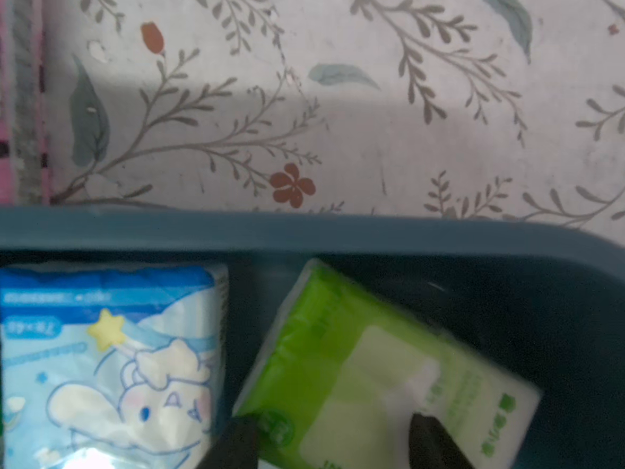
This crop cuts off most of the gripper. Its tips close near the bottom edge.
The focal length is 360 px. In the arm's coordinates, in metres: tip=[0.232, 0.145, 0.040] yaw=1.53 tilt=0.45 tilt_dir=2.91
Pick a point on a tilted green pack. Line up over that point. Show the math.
Tilted green pack: pixel (378, 359)
Going straight down, the gripper lands at: (334, 439)
Error right in the image ≈ 0.010 m
Error up in the image ≈ 0.022 m
Image right, in the arm's axes = (cos(yaw), sin(yaw)) = (cos(1.53), sin(1.53)) = (0.041, 0.999)
Image up, in the arm's axes = (-sin(yaw), cos(yaw)) = (-0.999, 0.041)
Move = error right · image right + error up · image up = 0.010 · (0.041, 0.999) + 0.022 · (-0.999, 0.041) = (-0.022, 0.011) m
Target = tip + move = (0.232, 0.145) + (-0.022, 0.011) = (0.210, 0.156) m
Distance to move = √((-0.022)² + 0.011²) = 0.025 m
Already lined up (within 0.02 m)? 0.025 ≥ 0.02, so no
